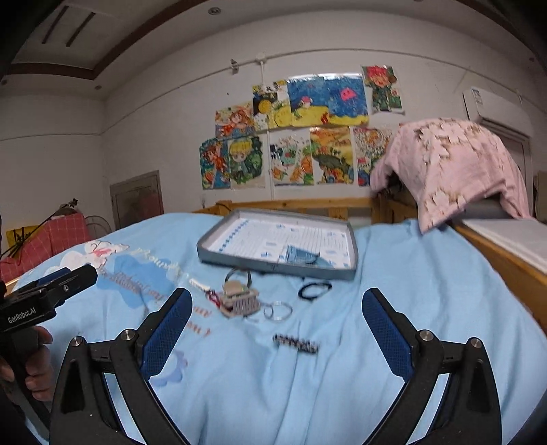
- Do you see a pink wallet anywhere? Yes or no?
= No.
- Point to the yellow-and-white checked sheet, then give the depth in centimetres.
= Not in the image.
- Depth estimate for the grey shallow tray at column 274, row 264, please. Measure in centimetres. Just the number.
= 40.1
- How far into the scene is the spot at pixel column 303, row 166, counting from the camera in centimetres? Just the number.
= 126.9
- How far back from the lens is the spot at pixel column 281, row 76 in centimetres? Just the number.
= 114.7
